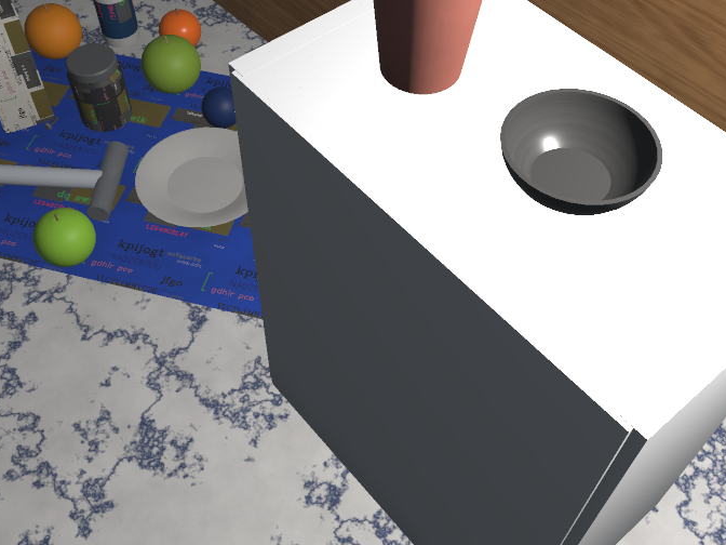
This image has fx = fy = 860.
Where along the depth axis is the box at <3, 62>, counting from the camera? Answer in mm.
1061 mm
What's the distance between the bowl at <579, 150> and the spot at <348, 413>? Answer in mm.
344 mm
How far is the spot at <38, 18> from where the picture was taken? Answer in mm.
1177 mm
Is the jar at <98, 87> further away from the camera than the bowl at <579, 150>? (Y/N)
Y
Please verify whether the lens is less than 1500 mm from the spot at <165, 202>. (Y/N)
Y
